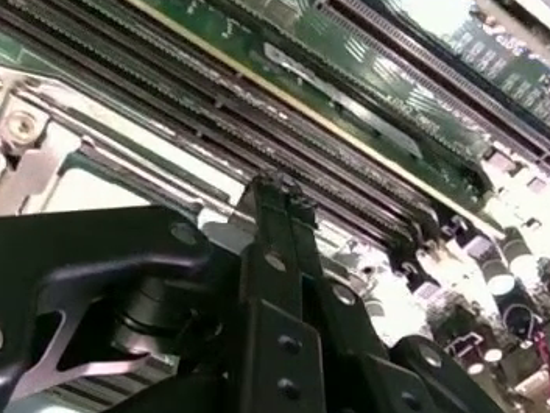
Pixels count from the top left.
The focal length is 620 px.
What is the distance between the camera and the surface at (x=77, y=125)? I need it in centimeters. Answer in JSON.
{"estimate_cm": 16.7}
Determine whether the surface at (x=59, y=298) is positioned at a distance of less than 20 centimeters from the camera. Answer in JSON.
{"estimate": true}
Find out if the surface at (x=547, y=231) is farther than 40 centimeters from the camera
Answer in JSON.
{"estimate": false}
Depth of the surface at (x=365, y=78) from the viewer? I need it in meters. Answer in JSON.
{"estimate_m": 0.167}
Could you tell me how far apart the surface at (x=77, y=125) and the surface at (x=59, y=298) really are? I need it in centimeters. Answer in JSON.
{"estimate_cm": 9.0}
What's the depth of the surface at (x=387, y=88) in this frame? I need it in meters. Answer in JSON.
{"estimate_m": 0.168}
